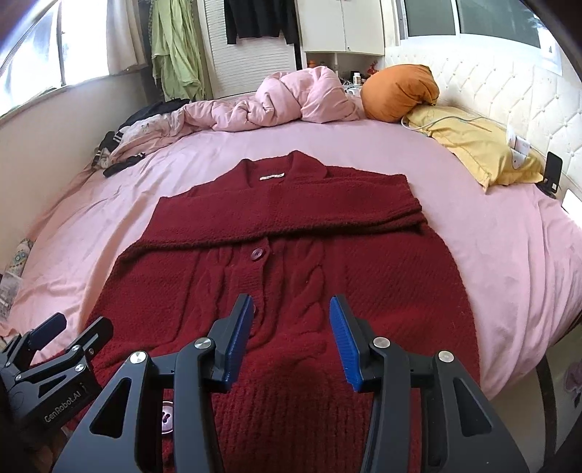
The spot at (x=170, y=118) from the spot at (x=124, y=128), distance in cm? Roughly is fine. 31 cm
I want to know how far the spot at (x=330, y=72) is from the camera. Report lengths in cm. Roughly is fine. 73 cm
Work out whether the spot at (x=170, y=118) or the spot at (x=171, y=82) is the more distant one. the spot at (x=171, y=82)
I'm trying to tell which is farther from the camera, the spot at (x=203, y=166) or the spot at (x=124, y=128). the spot at (x=124, y=128)
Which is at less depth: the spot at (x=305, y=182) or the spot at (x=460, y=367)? the spot at (x=460, y=367)
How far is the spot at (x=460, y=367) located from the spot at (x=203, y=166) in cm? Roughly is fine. 68 cm
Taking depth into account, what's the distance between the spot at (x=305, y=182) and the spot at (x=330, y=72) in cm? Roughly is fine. 70 cm
